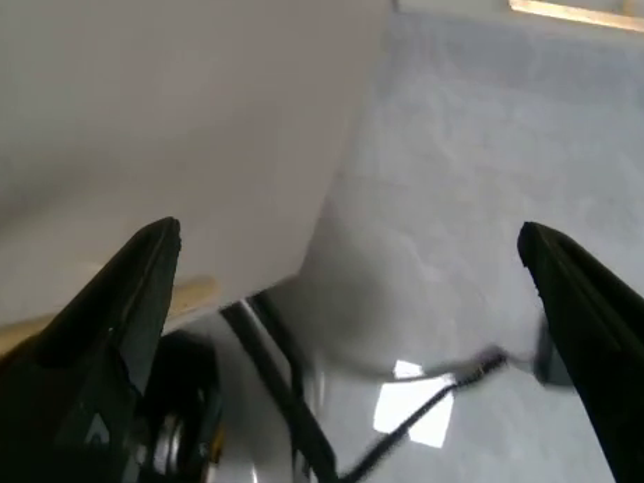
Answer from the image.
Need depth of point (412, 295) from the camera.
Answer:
71.7 cm.
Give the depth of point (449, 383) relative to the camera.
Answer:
72.2 cm.
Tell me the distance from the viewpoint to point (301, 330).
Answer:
76.4 cm.
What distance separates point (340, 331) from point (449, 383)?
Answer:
19.0 cm.
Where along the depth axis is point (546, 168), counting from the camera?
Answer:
67.6 cm.
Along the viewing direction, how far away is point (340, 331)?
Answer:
74.9 cm.
